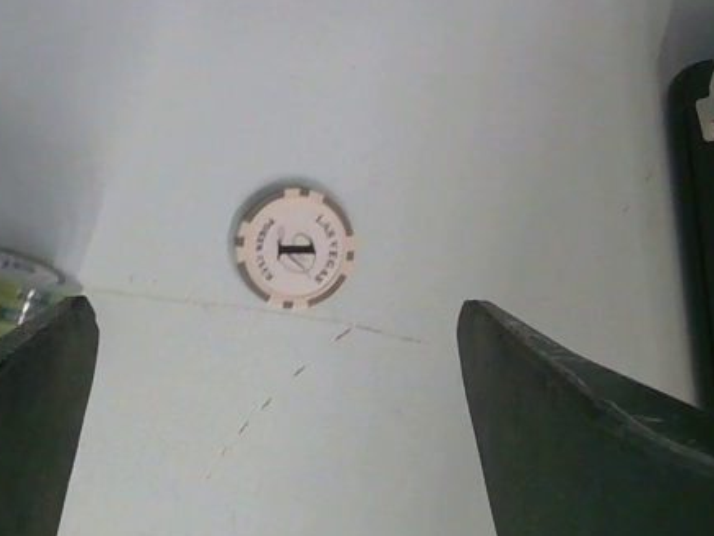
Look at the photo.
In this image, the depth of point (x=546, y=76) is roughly 252 millimetres.
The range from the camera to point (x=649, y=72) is 264 millimetres.
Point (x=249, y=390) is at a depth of 236 millimetres.
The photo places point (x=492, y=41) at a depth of 245 millimetres.
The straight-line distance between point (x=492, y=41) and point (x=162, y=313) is 145 millimetres.
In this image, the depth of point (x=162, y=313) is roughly 224 millimetres.
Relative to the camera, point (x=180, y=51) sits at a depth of 215 millimetres.
